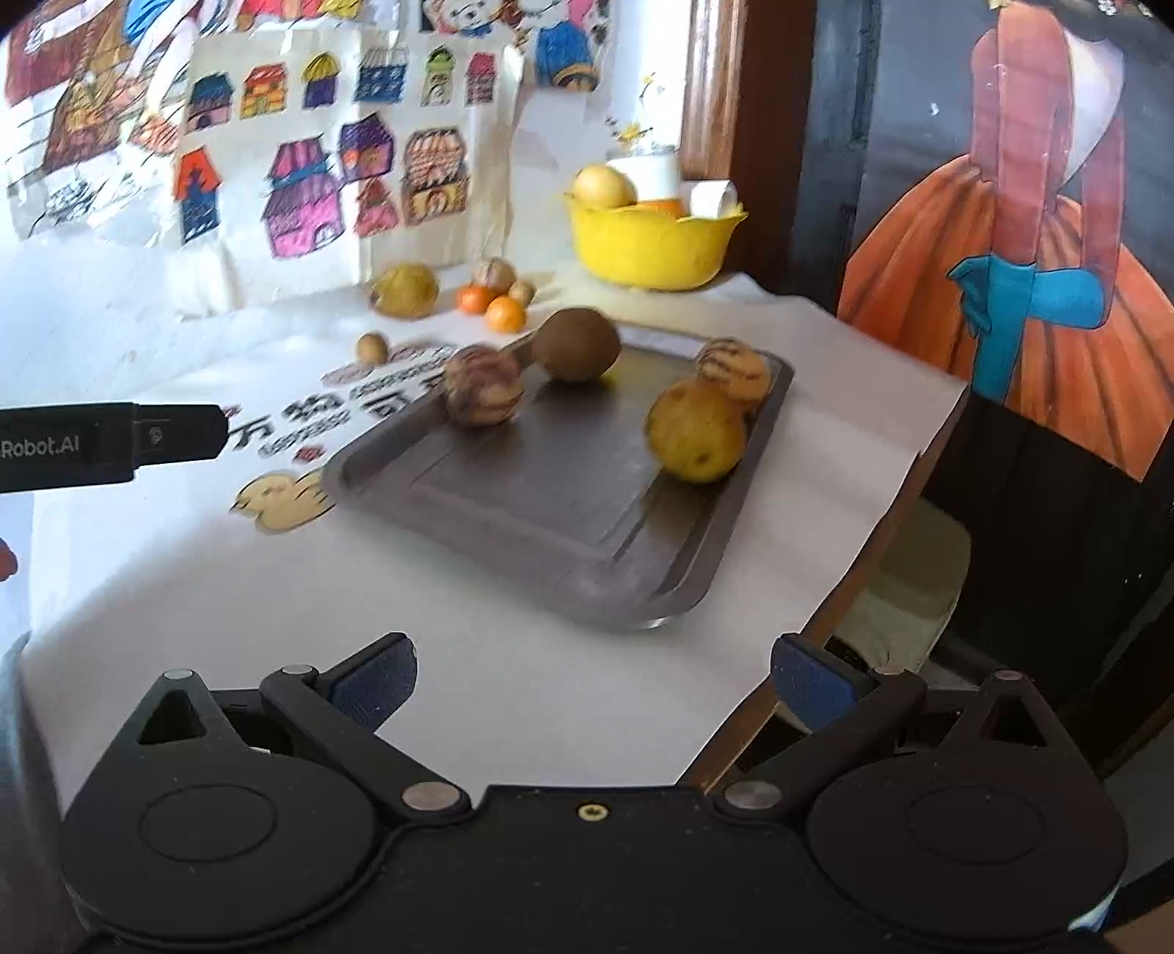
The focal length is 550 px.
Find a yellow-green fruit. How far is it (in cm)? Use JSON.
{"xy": [695, 428], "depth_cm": 26.5}
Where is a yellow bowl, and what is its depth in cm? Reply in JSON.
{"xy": [633, 246], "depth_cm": 52.3}
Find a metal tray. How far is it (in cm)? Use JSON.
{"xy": [560, 498], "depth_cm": 28.4}
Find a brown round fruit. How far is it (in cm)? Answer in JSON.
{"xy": [577, 346], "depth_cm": 36.9}
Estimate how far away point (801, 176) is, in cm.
70.7
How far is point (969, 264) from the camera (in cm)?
60.7
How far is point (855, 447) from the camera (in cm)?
34.2
